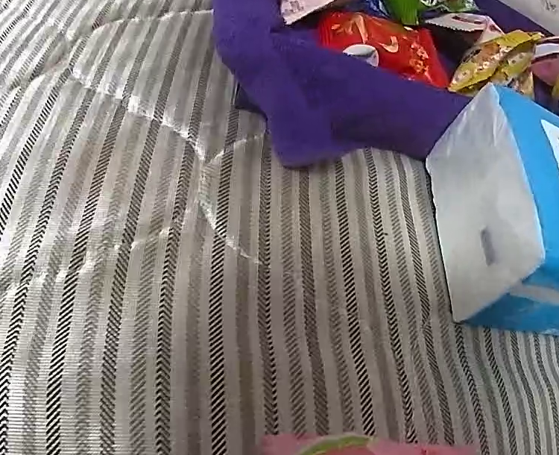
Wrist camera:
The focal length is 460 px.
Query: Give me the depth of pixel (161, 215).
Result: 15.5 centimeters from the camera.
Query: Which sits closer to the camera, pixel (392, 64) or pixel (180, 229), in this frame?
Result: That would be pixel (180, 229).
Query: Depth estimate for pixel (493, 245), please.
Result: About 15.3 centimeters.
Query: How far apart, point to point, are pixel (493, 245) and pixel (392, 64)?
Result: Close to 11.9 centimeters.
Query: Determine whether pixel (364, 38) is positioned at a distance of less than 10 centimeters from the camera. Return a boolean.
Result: false
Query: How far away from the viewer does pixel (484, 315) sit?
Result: Depth: 15.9 centimeters.
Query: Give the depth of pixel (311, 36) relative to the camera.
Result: Estimated at 23.7 centimeters.
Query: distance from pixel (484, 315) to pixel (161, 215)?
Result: About 12.3 centimeters apart.
